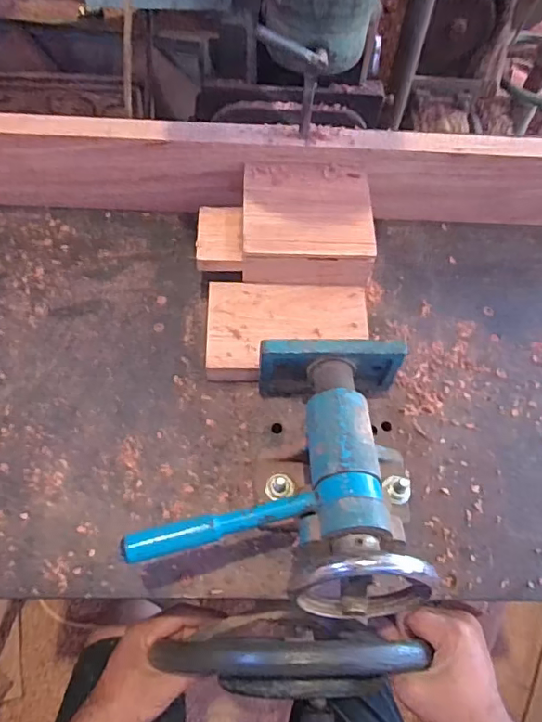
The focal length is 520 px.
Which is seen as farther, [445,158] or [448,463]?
[445,158]

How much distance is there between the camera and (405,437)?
491mm

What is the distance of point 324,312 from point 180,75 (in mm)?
798

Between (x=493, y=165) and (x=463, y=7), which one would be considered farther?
(x=463, y=7)

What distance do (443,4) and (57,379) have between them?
3.260 ft

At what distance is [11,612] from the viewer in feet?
3.130

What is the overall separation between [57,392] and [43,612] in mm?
715

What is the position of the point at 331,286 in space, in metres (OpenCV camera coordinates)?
(0.062, -0.077, 0.536)

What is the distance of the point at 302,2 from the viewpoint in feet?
1.244

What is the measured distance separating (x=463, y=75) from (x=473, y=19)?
0.105 metres

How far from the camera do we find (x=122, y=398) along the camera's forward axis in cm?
50.4

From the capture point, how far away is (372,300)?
0.560 m

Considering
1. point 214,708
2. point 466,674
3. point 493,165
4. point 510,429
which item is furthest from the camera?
point 214,708

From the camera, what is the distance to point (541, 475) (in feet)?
1.572

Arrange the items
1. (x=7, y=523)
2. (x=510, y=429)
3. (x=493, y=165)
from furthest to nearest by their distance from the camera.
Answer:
(x=493, y=165) > (x=510, y=429) > (x=7, y=523)

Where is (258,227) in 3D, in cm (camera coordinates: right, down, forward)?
(-1.2, -12.8, 50.4)

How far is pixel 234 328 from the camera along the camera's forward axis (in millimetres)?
513

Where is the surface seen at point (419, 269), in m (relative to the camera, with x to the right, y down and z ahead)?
(0.168, -0.103, 0.590)

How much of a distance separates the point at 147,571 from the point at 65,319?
0.875 ft

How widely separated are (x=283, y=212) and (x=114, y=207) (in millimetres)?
220

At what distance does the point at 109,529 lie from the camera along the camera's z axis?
45.1 cm

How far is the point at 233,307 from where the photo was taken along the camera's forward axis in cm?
52.3

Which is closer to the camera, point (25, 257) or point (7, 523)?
point (7, 523)
